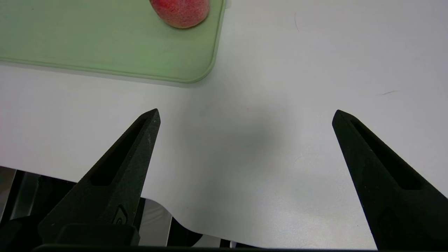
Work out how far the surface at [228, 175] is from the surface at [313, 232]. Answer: About 10.7 centimeters.
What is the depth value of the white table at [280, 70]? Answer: It's about 26.8 centimeters away.
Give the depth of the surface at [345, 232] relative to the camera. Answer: It's about 23.3 centimeters away.
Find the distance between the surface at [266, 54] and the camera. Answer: About 27.4 centimeters from the camera.
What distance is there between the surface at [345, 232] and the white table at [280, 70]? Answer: Roughly 18.9 centimeters.
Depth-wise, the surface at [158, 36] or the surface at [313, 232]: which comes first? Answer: The closer one is the surface at [313, 232].
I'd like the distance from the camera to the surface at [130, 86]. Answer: 29.3 centimeters from the camera.
